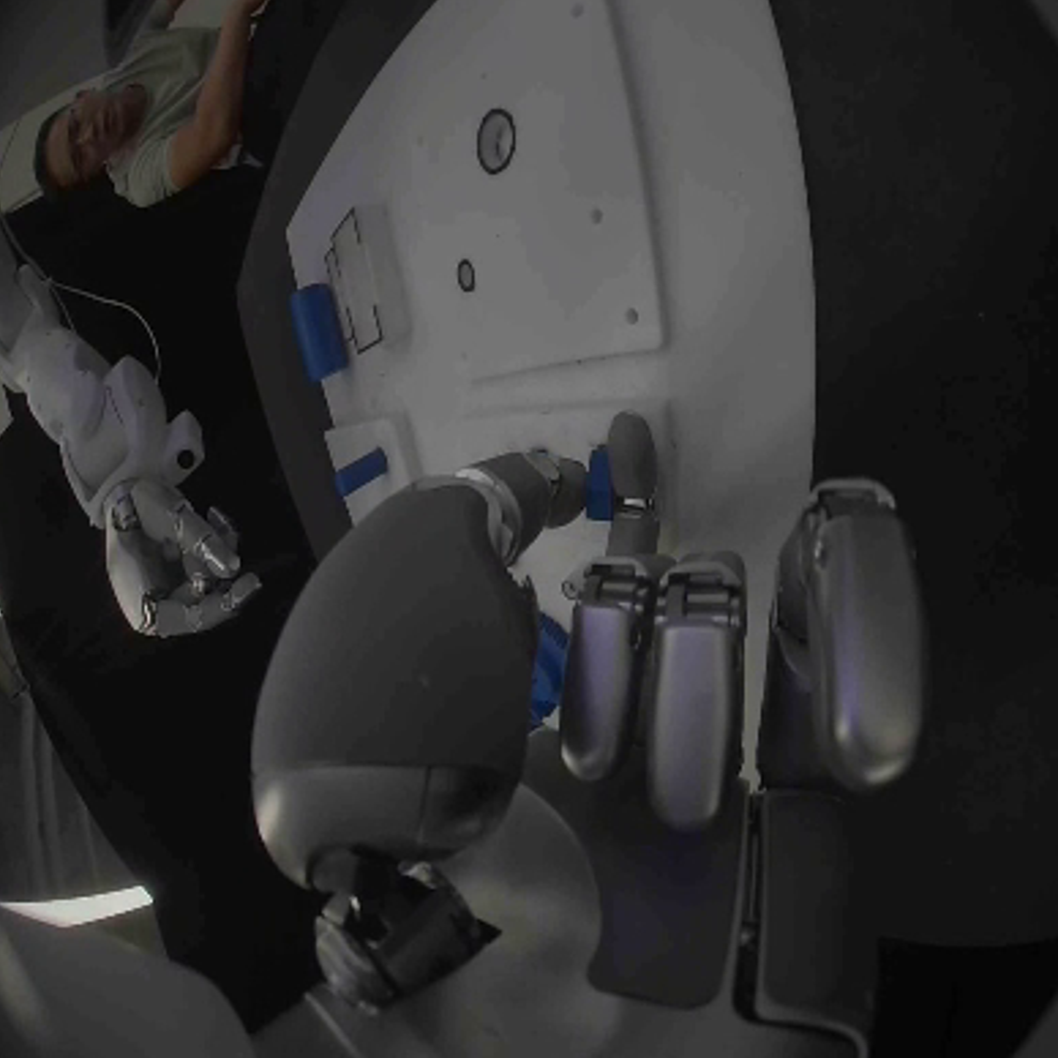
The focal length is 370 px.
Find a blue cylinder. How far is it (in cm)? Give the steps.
Position in the image: (314, 312)
Opposite edges: (308, 288), (329, 376)
Apparent span = sqrt((329 - 308)^2 + (376 - 288)^2) = 90 px
Real span ≈ 5.8 cm
Depth = focal length * real span / apparent span = 370 * 5.8 / 90 = 23.8 cm
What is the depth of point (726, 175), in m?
0.088
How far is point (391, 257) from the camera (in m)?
0.185
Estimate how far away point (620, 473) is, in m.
0.130
